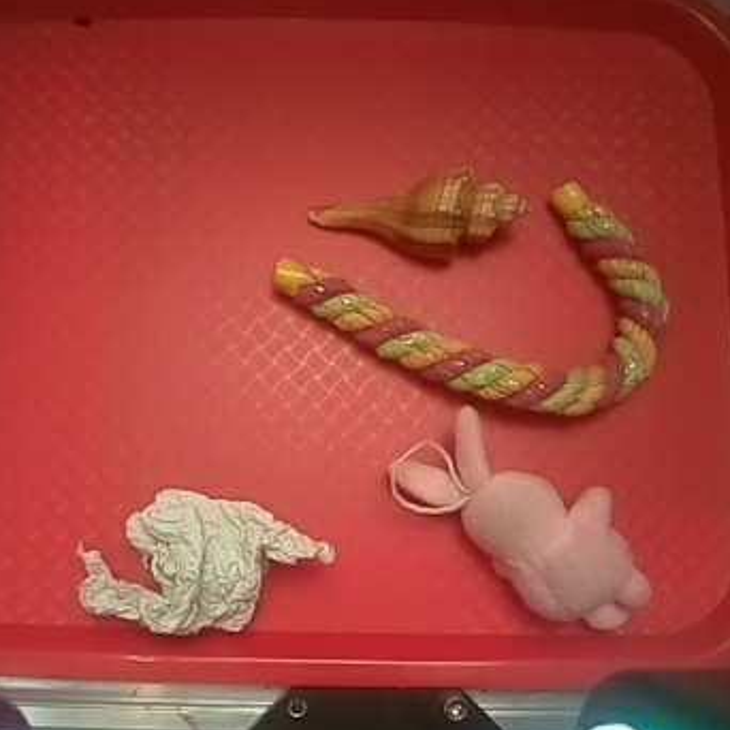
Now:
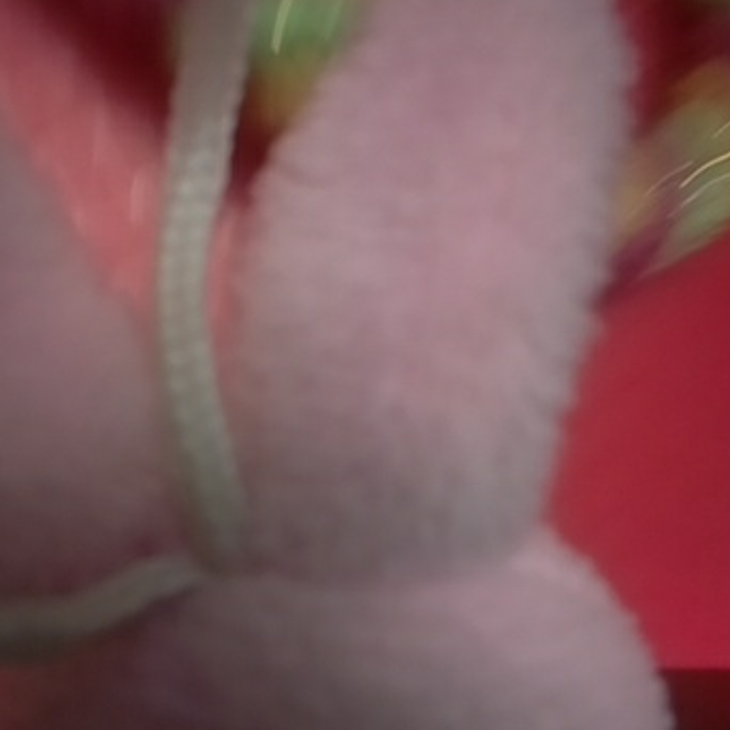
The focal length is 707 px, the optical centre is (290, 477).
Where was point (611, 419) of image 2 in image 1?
[643, 431]
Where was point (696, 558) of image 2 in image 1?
[702, 478]
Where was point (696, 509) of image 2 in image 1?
[696, 458]
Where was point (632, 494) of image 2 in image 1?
[661, 457]
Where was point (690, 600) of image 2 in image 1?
[703, 496]
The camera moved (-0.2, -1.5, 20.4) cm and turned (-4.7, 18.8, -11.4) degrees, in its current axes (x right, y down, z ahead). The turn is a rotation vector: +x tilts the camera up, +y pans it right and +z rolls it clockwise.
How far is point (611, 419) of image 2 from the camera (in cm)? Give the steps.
Match in image 1: (643, 431)
Lens distortion: small
Corrected for the turn = (643, 431) rotated by (4.7, -18.8, 11.4) degrees = (396, 422)
Shift in x = 396 − 611 = -215 px
Pixels from centre = 396 − 290 = 106 px
Depth = (focal length × move right − pixels from centre × move ahead) / shift = (707 × (-0.2) − 106 × 20.4) / (-215) = (-141.4 − 2162.4) / (-215) = -2303.8 / (-215) = 10.7 cm
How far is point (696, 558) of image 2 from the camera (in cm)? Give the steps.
Match in image 1: (702, 478)
Lens distortion: too large to triangulate
Depth by eye ≈ 12.1 cm
